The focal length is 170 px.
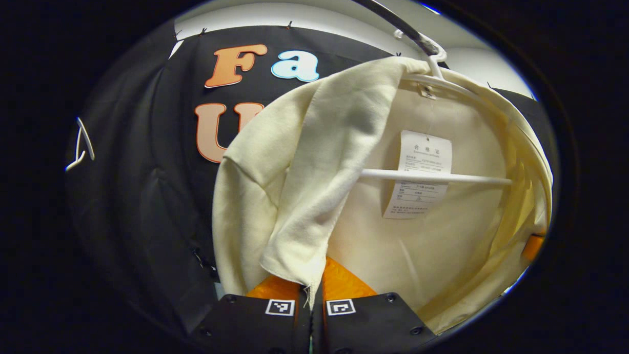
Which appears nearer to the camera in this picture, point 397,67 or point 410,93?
point 397,67

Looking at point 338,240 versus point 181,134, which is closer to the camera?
point 338,240

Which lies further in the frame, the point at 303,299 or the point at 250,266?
the point at 250,266

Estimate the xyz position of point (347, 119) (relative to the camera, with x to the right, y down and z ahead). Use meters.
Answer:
(0.020, -0.039, 0.091)

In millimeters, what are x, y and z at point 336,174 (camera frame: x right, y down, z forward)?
(12, -2, 92)

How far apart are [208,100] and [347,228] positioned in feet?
2.716

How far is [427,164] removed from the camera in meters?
0.108

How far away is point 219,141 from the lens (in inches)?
25.49

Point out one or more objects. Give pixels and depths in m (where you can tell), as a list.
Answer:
- cream shirt (342, 148): 0.092 m
- white hanger (434, 176)

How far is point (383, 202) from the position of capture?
125mm

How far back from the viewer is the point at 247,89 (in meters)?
0.614

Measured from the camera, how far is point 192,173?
68.3 cm

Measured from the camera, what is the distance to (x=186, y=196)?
72.0cm

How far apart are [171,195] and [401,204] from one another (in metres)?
0.974

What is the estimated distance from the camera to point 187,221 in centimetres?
71.7

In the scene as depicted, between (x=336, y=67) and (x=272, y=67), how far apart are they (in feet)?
1.114

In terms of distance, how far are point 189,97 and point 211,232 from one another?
0.886 meters

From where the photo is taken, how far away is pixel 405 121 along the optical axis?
111mm
